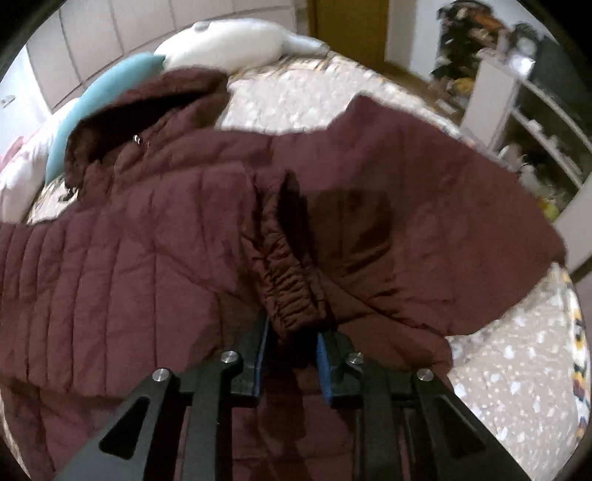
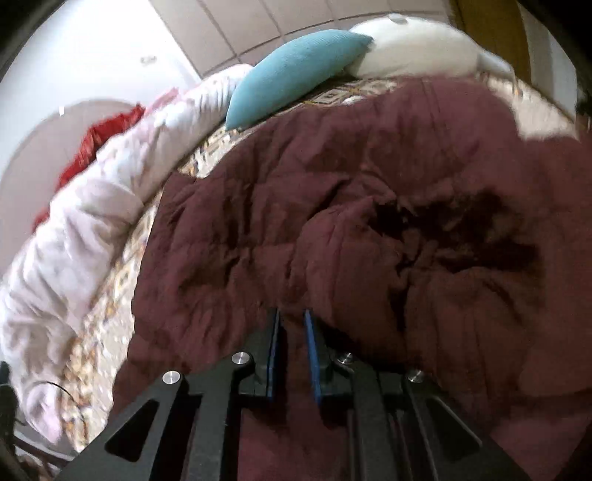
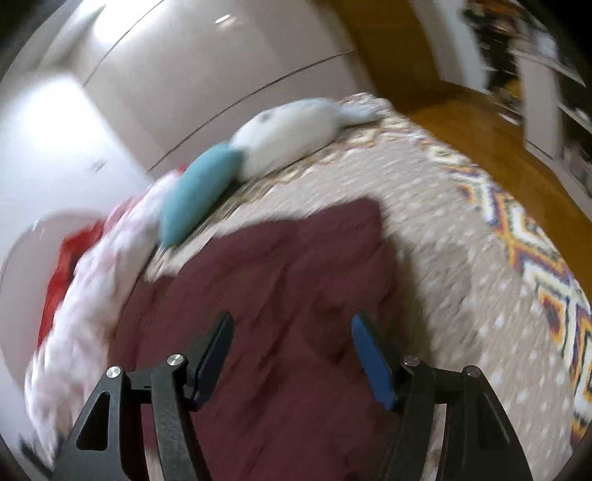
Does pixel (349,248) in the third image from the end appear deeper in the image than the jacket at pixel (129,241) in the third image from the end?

No

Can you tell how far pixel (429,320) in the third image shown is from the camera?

It's roughly 21.6 cm from the lens.

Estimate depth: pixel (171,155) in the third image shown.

It's 176.8 cm away.

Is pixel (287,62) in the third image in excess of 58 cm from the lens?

Yes

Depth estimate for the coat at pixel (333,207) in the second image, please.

About 12.5 cm.

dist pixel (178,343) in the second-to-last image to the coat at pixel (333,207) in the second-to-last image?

They're about 13.5 cm apart.

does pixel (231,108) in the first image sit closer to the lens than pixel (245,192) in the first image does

No

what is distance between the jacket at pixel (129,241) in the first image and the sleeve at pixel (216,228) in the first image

About 8.2 cm, straight-line.

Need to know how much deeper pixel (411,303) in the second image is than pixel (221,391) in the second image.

Depth difference is 4.1 cm.

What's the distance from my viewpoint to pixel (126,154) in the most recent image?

About 164.9 cm from the camera.

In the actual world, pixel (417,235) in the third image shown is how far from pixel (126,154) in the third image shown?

It's about 248.3 cm.

